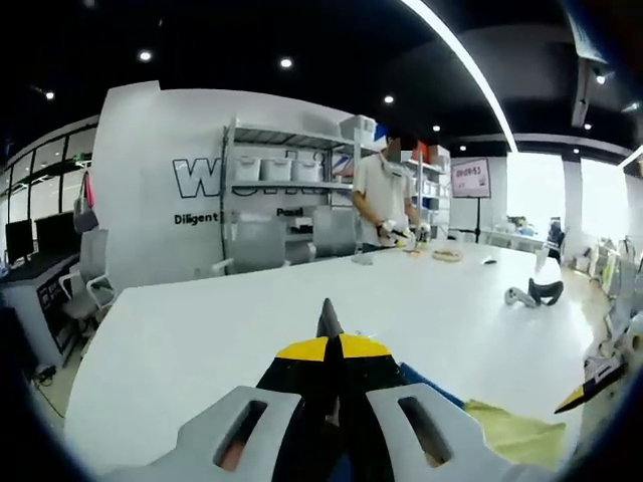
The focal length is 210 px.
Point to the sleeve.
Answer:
(329, 313)

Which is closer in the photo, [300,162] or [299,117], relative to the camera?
[300,162]

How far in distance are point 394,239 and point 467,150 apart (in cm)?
530.3

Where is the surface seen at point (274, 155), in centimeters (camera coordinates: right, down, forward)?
(-66.4, -109.1, 251.5)

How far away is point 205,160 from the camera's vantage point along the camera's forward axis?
6.647ft

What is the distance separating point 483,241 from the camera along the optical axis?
2.410 metres

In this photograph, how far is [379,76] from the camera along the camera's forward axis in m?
2.476

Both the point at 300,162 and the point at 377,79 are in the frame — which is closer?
the point at 300,162

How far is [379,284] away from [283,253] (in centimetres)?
118.3

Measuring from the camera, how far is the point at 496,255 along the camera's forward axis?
1.121 meters

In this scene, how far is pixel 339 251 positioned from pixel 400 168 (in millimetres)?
1134

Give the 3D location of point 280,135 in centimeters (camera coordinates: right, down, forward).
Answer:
(-49.1, -112.8, 204.6)

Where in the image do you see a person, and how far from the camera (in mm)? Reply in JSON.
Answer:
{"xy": [384, 201], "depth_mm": 1381}

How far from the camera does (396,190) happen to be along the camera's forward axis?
138.3cm

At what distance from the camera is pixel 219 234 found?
7.389ft

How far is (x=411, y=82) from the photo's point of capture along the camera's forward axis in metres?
2.539

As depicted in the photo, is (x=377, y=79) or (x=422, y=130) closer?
(x=377, y=79)

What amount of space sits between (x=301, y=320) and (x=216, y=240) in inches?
83.16

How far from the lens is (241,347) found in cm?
39.0
